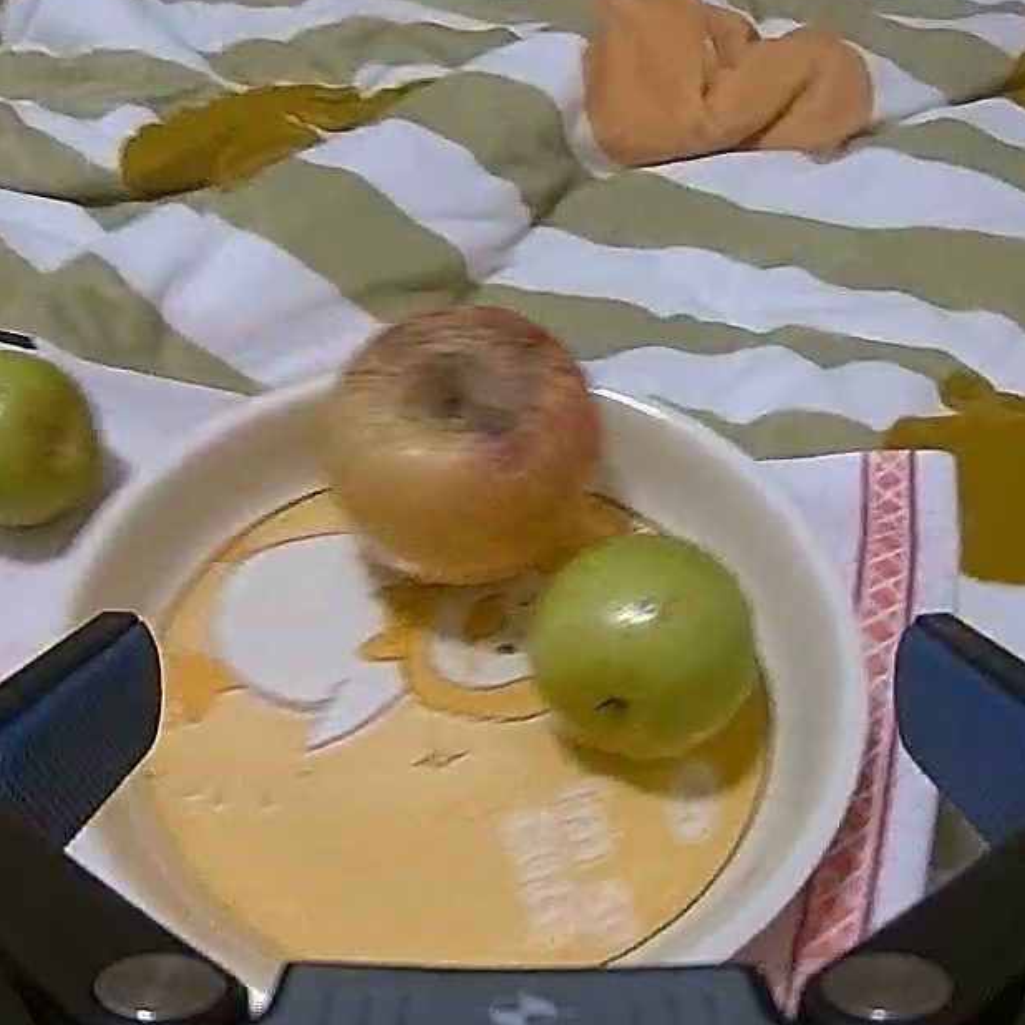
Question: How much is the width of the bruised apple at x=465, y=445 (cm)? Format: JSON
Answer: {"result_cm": 7.0}

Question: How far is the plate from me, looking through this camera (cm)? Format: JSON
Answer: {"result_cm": 32.8}

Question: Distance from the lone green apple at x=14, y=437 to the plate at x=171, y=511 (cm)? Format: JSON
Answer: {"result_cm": 5.2}

